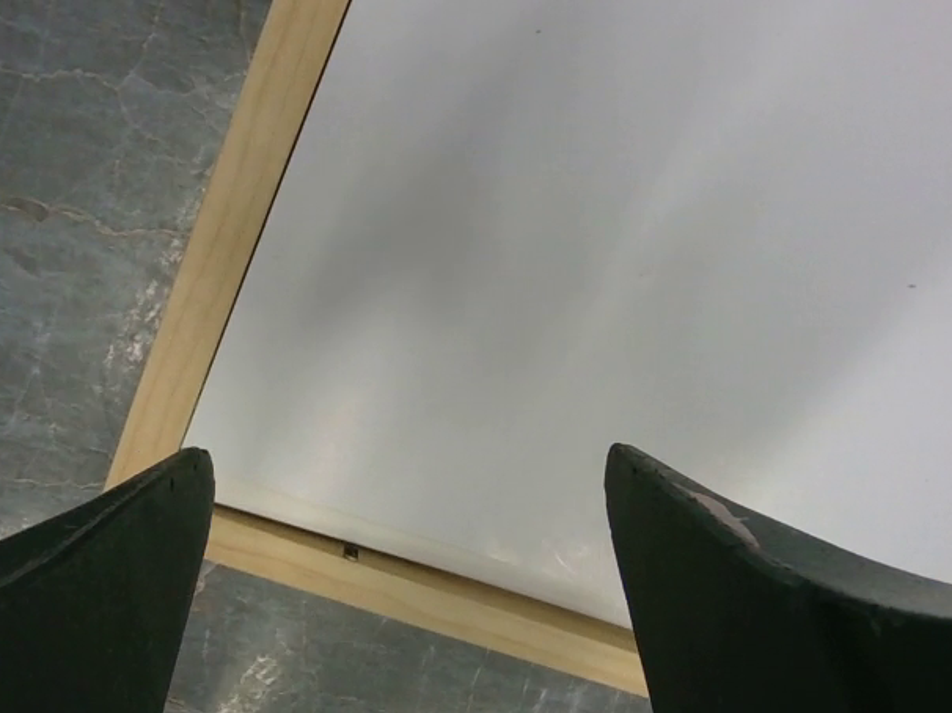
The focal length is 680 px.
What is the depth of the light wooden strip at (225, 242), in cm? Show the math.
Real span ≈ 1.5 cm
Edge pixels: (194, 230), (252, 252)
Apparent span = √((252 - 194)² + (252 - 230)²) = 62 px
Distance from the camera = focal length × real span / apparent span = 680 × 1.5 / 62 = 16.5 cm
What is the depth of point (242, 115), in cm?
15.8
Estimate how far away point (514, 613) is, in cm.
21.4
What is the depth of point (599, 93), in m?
0.18
